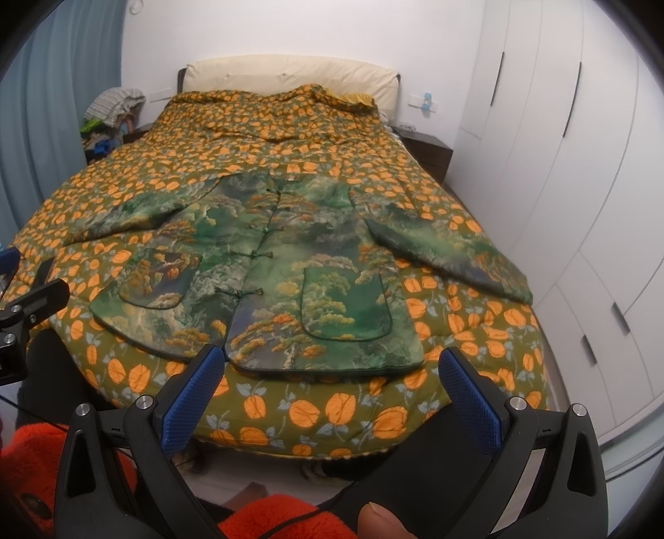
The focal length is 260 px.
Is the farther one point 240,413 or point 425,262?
point 425,262

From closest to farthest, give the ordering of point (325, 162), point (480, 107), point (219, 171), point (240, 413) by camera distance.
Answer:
point (240, 413)
point (219, 171)
point (325, 162)
point (480, 107)

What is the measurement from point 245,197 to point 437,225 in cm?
51.5

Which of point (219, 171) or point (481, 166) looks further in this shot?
point (481, 166)

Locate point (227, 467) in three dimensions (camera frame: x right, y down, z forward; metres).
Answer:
(-0.299, 0.568, 0.550)

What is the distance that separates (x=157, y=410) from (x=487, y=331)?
0.49 meters

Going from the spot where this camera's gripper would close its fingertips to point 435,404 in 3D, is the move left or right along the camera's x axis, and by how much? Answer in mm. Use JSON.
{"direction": "right", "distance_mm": 150}

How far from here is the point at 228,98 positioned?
1.39m

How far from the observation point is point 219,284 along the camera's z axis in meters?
0.41

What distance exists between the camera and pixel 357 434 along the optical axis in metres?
0.29

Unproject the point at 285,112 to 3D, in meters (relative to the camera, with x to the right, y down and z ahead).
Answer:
(-0.277, -1.026, 1.366)

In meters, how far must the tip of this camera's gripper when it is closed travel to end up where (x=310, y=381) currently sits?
0.23

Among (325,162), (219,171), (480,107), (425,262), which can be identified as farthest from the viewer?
(480,107)

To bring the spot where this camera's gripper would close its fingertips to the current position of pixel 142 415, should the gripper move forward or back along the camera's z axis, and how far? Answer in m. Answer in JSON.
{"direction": "back", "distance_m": 0.071}

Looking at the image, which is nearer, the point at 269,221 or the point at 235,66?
the point at 269,221

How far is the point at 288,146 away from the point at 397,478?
1248mm

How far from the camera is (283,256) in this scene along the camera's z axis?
475mm

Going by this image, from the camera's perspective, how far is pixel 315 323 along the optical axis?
371 mm

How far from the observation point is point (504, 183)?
4.354ft

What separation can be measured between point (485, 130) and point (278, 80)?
1584mm

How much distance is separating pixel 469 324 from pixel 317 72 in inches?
73.25

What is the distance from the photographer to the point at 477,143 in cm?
159.0

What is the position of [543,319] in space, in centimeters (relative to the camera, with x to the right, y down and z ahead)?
(115.5, 24.0, 100.0)

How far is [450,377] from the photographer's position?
0.326ft

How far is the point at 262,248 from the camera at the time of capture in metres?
0.49

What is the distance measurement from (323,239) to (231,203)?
27.5 cm

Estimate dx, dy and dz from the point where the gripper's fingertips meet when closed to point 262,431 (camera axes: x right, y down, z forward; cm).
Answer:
(-8.5, 16.4, 14.4)
